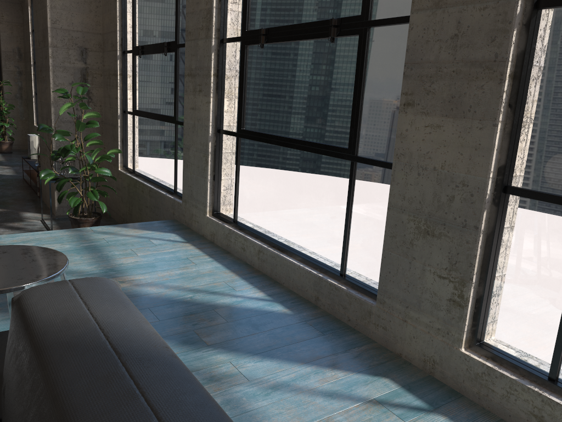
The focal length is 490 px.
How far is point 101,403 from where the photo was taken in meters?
0.62

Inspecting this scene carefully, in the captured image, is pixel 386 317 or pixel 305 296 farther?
pixel 305 296

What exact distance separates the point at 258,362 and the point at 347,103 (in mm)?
1297

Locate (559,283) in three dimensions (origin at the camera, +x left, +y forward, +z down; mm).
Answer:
(-934, 1632, 244)

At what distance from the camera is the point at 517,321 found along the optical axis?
176 cm

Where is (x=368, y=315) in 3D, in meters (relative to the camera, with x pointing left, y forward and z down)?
(-0.41, 2.30, 0.49)

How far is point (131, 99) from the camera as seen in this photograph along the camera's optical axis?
513 centimetres

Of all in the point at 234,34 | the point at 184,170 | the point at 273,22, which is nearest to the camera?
the point at 273,22

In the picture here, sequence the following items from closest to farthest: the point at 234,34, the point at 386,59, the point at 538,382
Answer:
the point at 538,382
the point at 386,59
the point at 234,34

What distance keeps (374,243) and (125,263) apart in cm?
161

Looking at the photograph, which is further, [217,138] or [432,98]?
[217,138]

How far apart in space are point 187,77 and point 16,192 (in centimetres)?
430

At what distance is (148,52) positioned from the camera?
4.59 metres

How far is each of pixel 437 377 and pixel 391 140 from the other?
1.03 m

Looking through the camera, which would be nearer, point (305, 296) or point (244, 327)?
point (244, 327)

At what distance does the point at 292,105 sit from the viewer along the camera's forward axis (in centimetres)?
279

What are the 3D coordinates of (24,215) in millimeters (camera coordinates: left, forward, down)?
(2982, 5657, 54)

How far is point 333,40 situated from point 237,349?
1559 mm

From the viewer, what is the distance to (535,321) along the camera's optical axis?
1.71 m

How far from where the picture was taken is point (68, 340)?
2.52 feet

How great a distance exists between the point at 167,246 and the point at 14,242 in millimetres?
1021

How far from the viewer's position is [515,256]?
175 centimetres

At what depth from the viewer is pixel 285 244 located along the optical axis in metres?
2.96
